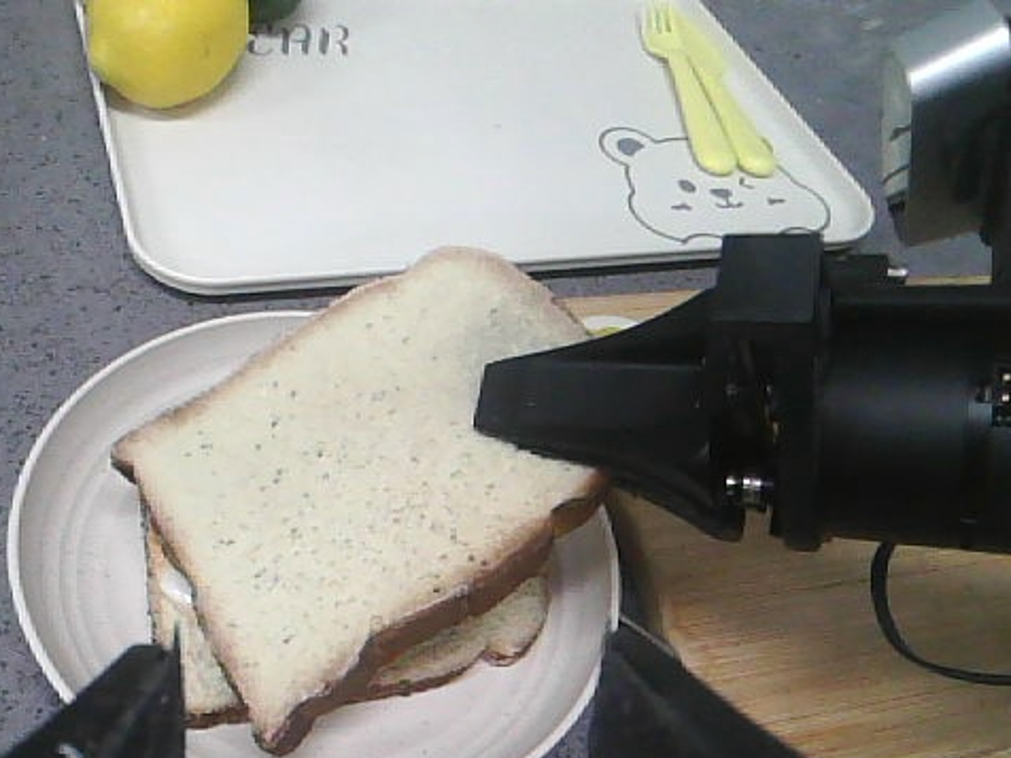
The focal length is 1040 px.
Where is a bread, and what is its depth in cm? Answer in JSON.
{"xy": [336, 514], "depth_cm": 30.1}
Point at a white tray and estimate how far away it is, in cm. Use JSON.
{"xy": [379, 132], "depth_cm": 52.2}
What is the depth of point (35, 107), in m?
0.490
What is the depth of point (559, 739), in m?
0.309
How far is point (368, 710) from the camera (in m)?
0.329
